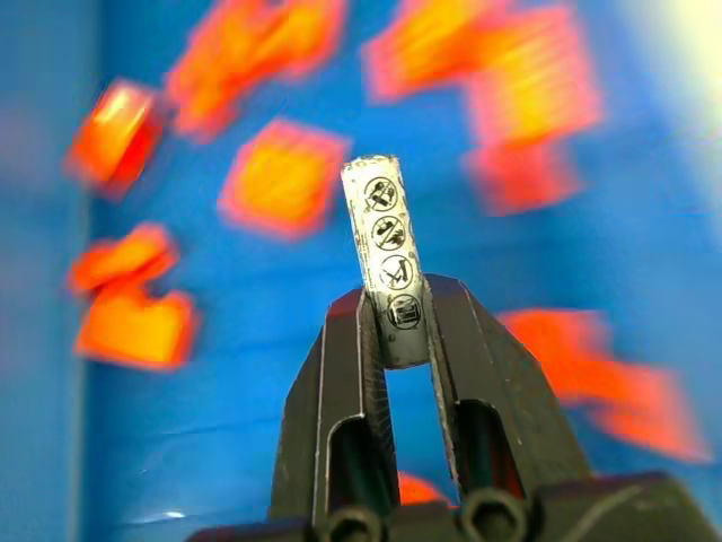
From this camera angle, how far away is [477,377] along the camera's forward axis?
6.7 cm

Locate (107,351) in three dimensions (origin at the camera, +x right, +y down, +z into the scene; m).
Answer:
(-0.083, 0.027, 0.148)

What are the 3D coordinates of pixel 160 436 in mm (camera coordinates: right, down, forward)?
(-64, 54, 144)

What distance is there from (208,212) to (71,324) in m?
0.06

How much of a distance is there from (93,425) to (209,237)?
0.238 feet

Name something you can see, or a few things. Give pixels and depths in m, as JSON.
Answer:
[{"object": "blue bin floor", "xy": [248, 339], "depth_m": 0.155}, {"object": "silver battery", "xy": [386, 253], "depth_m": 0.097}]

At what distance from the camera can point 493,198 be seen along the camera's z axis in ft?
0.57

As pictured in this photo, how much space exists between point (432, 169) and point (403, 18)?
0.225 ft

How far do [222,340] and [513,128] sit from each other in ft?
0.46

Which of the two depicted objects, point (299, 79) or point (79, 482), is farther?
point (299, 79)

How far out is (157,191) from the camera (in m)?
0.16

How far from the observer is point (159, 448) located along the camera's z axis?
14.4 cm

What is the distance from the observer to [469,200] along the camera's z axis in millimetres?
174

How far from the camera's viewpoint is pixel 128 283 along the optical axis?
15.4 centimetres

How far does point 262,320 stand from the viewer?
157mm

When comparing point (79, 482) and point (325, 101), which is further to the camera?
point (325, 101)

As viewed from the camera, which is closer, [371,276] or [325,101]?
[371,276]

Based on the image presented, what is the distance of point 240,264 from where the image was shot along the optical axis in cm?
16.0
